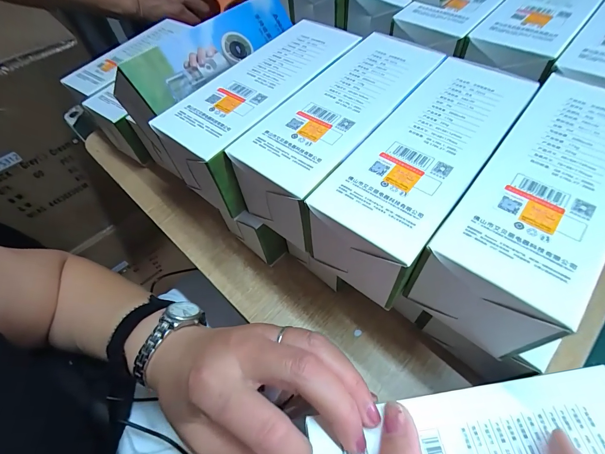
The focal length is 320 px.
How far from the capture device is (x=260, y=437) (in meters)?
0.16

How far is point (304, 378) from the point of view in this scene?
6.35 inches

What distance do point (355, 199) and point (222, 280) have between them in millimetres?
188

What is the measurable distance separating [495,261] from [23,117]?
2.430ft

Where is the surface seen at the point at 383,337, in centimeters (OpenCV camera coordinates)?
(7.0, 9.5, 27.5)

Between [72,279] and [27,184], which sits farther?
[27,184]

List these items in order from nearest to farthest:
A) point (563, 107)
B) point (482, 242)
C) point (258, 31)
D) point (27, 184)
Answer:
point (482, 242) → point (563, 107) → point (258, 31) → point (27, 184)

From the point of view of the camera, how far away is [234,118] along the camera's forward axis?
228mm

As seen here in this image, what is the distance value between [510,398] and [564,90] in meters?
0.20

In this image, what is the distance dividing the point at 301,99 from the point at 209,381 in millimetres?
194

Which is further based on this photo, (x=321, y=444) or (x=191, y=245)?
(x=191, y=245)

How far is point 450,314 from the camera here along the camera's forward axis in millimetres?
193

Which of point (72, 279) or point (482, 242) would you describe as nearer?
point (482, 242)

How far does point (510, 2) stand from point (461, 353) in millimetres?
316

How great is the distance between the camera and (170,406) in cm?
19.5

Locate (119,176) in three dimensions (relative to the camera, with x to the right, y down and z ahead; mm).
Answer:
(-234, -64, 406)

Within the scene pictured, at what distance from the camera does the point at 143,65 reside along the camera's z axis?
258 mm

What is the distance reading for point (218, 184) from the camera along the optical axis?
0.23 metres

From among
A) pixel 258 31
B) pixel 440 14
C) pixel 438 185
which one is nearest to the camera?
pixel 438 185

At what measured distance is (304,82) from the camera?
0.809 ft

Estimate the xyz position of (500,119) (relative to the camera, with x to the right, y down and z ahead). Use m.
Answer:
(0.129, -0.070, 0.207)

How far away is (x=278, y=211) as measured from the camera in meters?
0.22
